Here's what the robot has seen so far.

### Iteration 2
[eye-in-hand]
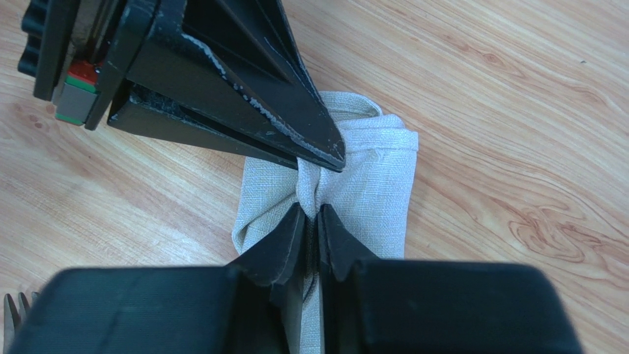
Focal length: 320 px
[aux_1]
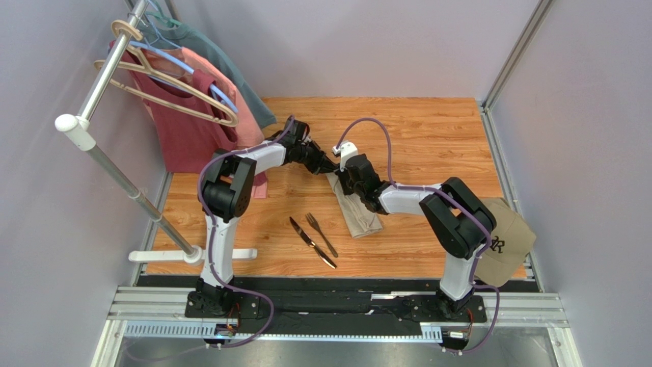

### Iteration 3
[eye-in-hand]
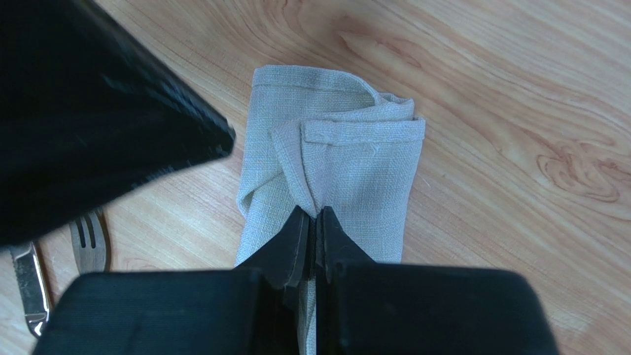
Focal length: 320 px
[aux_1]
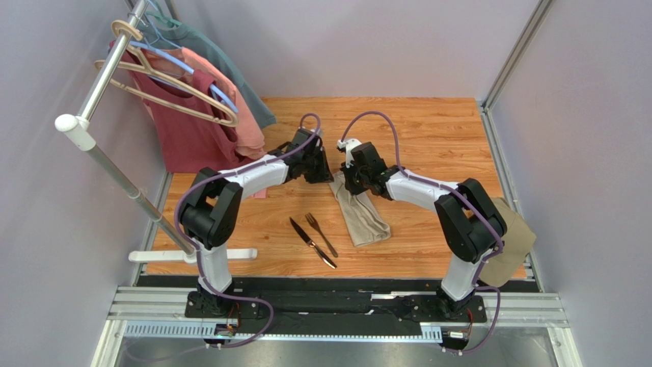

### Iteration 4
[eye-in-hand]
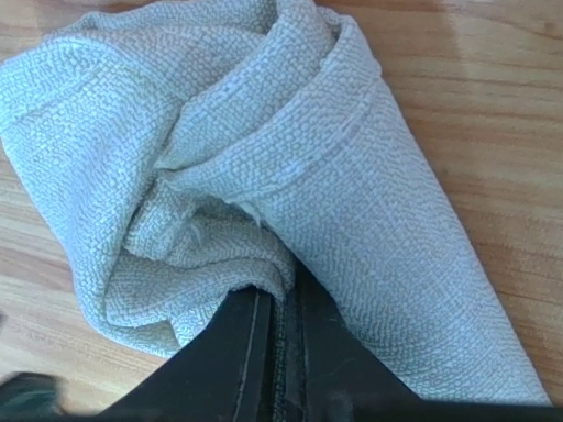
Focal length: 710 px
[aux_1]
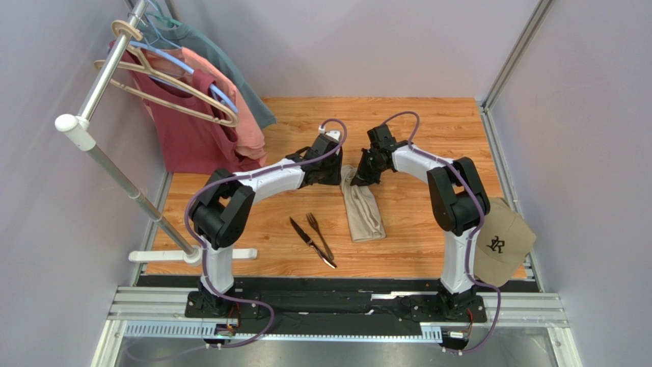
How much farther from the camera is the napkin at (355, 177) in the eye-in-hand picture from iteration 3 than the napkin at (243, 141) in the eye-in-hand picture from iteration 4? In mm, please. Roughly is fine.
37 millimetres.
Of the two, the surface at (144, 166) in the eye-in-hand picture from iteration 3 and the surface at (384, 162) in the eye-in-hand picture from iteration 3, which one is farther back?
The surface at (384, 162) in the eye-in-hand picture from iteration 3.
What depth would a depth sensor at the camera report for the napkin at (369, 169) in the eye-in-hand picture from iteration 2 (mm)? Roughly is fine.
151 millimetres.
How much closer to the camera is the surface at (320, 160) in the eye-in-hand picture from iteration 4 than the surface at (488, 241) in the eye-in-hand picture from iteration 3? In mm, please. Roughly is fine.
65 millimetres.
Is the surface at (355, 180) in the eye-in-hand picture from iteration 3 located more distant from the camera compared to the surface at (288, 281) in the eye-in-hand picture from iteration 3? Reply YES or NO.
YES.
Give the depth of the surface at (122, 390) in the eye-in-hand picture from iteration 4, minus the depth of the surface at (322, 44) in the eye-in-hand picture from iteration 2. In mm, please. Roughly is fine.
51 millimetres.
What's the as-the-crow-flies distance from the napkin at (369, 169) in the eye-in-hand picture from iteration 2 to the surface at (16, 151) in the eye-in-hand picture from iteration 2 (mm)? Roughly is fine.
199 millimetres.
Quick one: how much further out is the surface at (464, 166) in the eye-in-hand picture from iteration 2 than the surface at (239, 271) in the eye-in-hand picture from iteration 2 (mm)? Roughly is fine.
148 millimetres.
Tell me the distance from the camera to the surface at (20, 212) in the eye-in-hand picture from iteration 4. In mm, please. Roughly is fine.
209 millimetres.
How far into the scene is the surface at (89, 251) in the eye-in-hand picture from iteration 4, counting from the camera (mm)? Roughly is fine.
128 millimetres.
